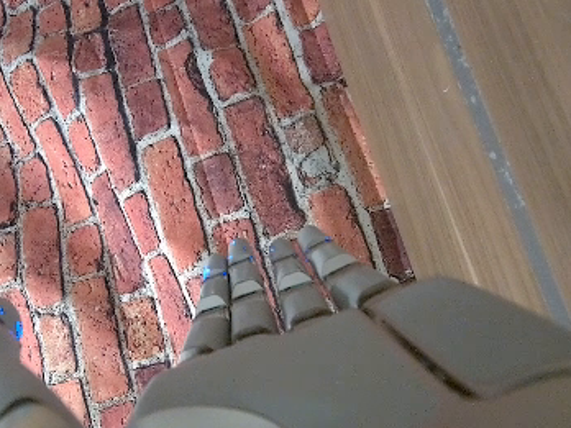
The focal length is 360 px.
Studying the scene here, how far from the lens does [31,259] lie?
1.691ft

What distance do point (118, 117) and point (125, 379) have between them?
0.378 meters

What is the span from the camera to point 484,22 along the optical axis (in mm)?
267

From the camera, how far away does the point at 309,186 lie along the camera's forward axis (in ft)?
1.761

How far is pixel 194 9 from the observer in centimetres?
62.4

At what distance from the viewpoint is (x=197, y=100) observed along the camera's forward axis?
21.90 inches

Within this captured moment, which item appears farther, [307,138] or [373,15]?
[307,138]

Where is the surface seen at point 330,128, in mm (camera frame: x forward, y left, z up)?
(573, -56, 111)

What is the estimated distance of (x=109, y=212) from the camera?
1.852 feet

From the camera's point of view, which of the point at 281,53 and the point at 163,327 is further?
the point at 281,53

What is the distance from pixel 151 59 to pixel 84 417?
0.533 metres

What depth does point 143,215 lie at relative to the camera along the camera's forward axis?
0.519 meters

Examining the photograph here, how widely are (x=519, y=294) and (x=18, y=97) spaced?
74.0cm

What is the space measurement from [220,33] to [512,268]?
49.5cm

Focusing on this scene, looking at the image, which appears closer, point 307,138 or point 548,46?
point 548,46

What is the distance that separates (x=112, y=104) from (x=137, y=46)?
0.346 feet

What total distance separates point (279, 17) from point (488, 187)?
17.07 inches

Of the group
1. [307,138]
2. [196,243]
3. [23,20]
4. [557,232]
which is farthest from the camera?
[23,20]

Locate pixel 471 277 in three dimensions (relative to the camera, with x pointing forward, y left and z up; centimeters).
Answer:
(38.7, -16.2, -5.7)

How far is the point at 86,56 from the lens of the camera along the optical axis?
58.1cm

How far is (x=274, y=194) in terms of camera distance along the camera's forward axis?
530 mm

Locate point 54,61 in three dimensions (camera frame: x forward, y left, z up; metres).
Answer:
(0.574, 0.396, 0.245)

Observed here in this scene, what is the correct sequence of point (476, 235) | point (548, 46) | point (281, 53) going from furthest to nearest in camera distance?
1. point (281, 53)
2. point (476, 235)
3. point (548, 46)
